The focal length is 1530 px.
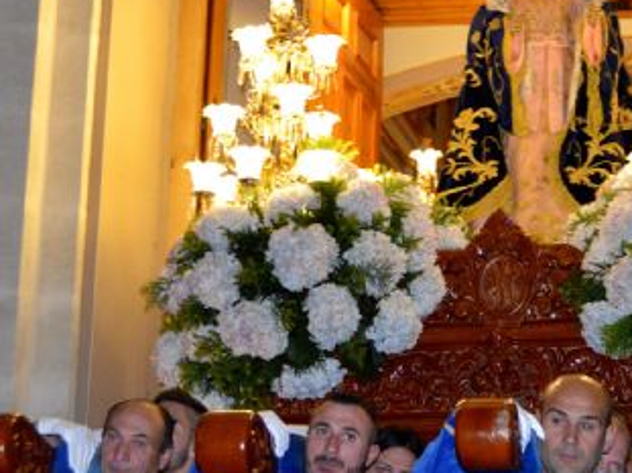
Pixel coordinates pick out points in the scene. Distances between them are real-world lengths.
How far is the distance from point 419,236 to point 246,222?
61 centimetres

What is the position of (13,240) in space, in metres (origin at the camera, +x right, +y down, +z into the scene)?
(-1.12, 0.02, 5.72)

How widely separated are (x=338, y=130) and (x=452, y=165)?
4.52 metres

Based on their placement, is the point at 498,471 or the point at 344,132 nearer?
the point at 498,471

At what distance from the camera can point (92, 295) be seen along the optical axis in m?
5.99

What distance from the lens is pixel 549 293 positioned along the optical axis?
5337mm

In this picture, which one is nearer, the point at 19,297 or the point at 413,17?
the point at 19,297

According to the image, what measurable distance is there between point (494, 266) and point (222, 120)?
151cm

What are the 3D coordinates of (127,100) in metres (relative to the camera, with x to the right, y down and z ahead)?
(-0.80, -0.58, 6.53)

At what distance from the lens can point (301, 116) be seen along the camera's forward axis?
255 inches

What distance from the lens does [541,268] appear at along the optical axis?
17.7 ft

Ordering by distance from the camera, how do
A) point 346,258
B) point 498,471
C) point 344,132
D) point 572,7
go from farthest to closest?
point 344,132
point 572,7
point 346,258
point 498,471

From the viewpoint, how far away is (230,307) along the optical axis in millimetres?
5250

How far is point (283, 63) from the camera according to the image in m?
6.89

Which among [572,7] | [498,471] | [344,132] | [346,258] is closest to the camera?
[498,471]

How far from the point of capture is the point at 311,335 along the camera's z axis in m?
5.18

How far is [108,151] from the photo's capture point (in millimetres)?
6249

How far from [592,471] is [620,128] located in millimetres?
3355

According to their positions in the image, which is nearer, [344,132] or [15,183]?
[15,183]

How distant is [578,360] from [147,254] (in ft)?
7.37

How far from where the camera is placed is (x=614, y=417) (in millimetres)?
4131

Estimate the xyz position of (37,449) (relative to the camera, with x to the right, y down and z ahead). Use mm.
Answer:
(-682, 524, 3777)

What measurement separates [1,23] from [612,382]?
8.86ft
